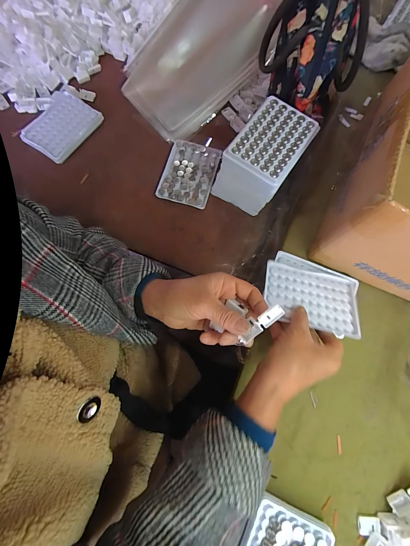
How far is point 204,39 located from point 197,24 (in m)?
0.04

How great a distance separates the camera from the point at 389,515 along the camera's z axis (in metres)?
0.32

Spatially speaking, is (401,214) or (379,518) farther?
(379,518)

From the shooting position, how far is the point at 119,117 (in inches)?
19.47

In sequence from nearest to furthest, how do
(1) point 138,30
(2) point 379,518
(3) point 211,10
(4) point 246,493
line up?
(4) point 246,493 → (2) point 379,518 → (3) point 211,10 → (1) point 138,30

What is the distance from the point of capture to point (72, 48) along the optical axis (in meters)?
0.51

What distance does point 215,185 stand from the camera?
1.454 ft

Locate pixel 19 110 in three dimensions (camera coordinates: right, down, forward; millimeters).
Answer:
(-367, -321, 499)

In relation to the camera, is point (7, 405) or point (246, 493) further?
point (246, 493)

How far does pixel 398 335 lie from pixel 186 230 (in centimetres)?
36.9

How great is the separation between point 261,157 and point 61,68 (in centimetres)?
46.9

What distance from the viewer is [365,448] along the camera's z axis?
0.34m

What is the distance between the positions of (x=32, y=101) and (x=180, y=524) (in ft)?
2.28

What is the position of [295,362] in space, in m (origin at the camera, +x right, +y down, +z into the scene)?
(0.097, 0.096, 0.270)

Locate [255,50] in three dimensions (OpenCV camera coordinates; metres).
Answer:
(0.095, -0.423, 0.479)

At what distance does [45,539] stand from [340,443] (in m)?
0.34

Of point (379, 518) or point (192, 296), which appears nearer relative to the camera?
point (192, 296)

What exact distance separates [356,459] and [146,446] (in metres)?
0.30

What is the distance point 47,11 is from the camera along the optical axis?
0.49 metres

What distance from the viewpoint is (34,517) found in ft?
0.59

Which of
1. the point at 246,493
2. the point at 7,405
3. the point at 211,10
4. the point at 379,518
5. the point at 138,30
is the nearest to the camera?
the point at 7,405

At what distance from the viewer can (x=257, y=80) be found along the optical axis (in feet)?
1.65

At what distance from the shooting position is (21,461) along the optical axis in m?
0.20
